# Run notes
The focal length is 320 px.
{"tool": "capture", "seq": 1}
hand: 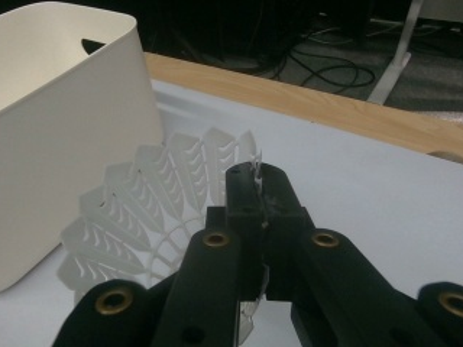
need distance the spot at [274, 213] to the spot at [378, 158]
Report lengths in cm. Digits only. 30.0
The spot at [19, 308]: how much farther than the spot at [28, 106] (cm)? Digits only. 4.8
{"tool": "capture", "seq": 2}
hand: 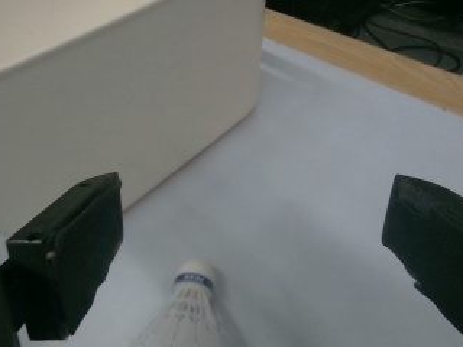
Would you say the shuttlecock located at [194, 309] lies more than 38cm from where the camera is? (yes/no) No
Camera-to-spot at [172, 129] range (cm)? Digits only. 22.7
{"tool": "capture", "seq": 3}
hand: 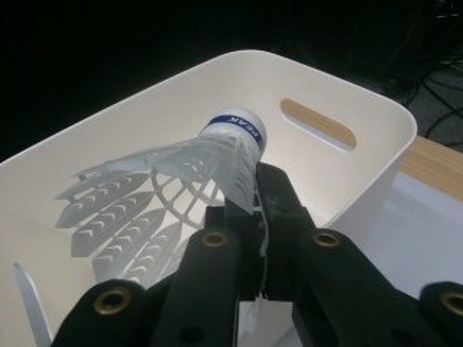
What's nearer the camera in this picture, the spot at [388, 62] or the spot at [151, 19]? spot at [151, 19]
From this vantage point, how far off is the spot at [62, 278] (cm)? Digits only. 24.8
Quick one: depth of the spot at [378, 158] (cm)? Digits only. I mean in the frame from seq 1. 34.2
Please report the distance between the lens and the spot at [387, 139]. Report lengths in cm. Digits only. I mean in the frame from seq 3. 22.9
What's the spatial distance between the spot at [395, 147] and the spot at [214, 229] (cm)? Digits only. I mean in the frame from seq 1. 33.4
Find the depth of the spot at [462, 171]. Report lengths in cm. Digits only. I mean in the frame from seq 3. 38.0
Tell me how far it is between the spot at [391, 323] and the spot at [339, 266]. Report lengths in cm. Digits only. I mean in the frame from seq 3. 1.5
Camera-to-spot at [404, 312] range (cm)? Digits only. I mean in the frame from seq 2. 20.4
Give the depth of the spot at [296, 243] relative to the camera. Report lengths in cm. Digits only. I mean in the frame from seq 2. 23.3
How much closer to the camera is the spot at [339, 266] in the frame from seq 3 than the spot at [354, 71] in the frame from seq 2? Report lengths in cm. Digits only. 32.3
